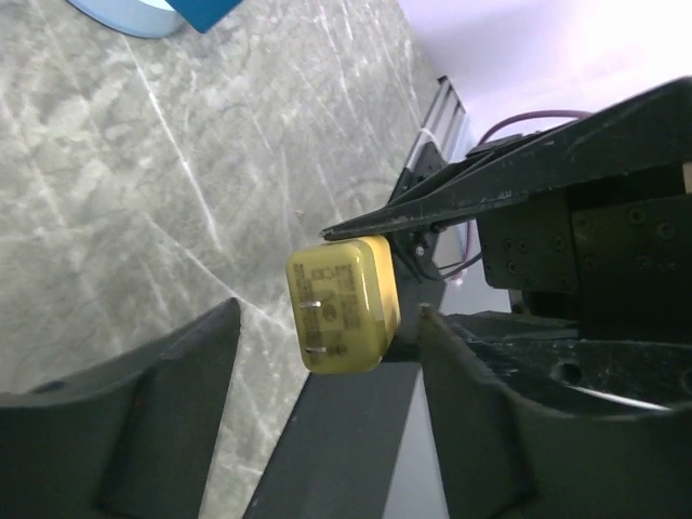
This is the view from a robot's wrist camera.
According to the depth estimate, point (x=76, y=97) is 21.0 centimeters from the camera.
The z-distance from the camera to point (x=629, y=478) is 4.4 centimeters.
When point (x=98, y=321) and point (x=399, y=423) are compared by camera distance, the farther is point (x=399, y=423).
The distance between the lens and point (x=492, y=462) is 7.4 centimeters.
